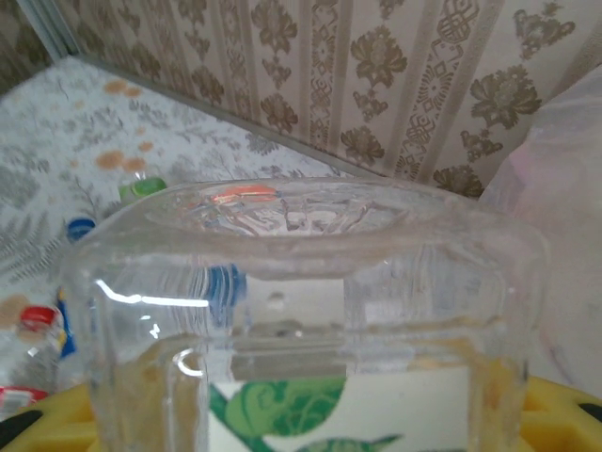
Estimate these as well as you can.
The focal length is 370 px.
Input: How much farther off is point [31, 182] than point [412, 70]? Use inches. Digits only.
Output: 4.6
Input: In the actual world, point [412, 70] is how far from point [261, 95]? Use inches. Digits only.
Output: 9.6
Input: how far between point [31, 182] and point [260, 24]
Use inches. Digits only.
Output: 15.4
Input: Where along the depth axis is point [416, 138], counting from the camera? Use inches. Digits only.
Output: 18.5
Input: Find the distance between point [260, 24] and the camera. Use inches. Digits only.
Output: 18.4
